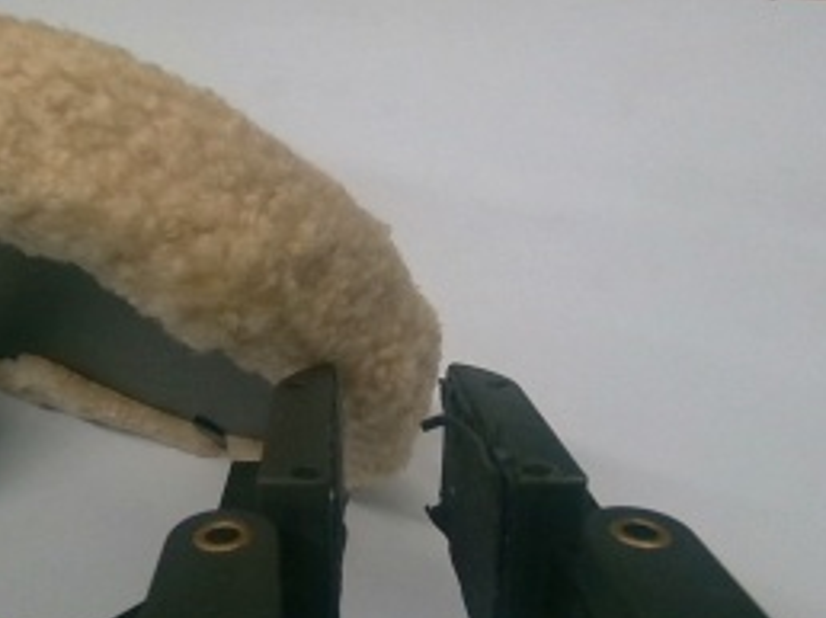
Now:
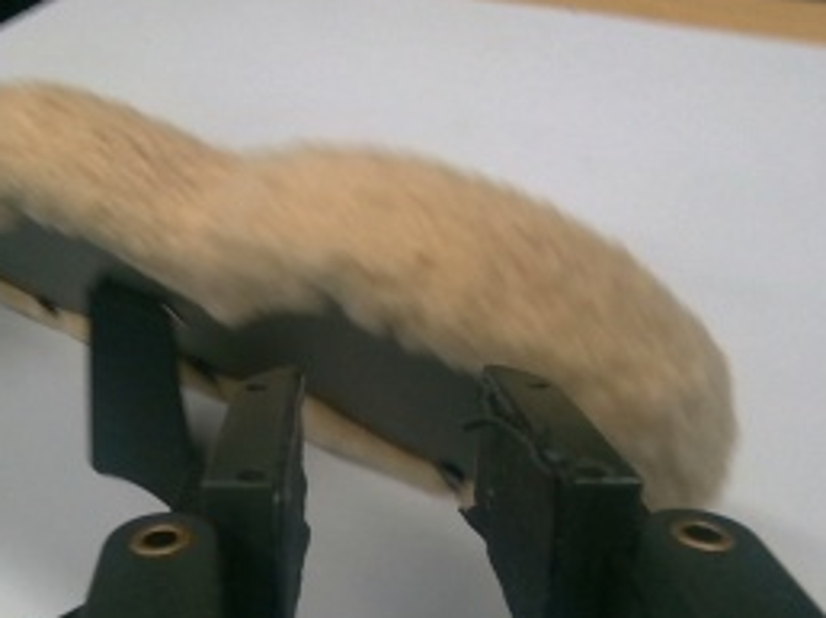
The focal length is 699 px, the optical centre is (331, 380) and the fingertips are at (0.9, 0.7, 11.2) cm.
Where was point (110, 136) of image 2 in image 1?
out of view
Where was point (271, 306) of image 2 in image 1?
out of view
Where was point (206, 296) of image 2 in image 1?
out of view
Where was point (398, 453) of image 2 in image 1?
[158, 414]
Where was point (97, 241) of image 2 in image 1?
out of view
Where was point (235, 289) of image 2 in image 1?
out of view
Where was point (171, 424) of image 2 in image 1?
out of view
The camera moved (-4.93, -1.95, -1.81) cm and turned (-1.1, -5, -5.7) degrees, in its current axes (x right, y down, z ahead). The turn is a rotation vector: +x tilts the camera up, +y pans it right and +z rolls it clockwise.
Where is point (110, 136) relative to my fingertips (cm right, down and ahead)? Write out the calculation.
Match in image 1: out of view, so can't triangulate
Depth ≈ 14.7 cm
Right of the camera = (x − centre x) × depth ÷ focal length = (110 − 331) × 14.7 ÷ 699 = -4.6 cm
Down from the camera = (y − centre y) × depth ÷ focal length = (136 − 380) × 14.7 ÷ 699 = -5.1 cm
From the fingertips = (right, down, depth) − fingertips = (-4.6, -5.1, 14.7) − (0.9, 0.7, 11.2) = (-5.5, -5.8, 3.5) cm
Between the fingers? no
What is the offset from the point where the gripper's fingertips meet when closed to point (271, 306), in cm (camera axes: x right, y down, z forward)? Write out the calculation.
Match in image 1: out of view, so can't triangulate
Depth ≈ 13.6 cm
Right of the camera = (x − centre x) × depth ÷ focal length = (271 − 331) × 13.6 ÷ 699 = -1.2 cm
Down from the camera = (y − centre y) × depth ÷ focal length = (306 − 380) × 13.6 ÷ 699 = -1.4 cm
From the fingertips = (right, down, depth) − fingertips = (-1.2, -1.4, 13.6) − (0.9, 0.7, 11.2) = (-2.1, -2.1, 2.4) cm
Between the fingers? no
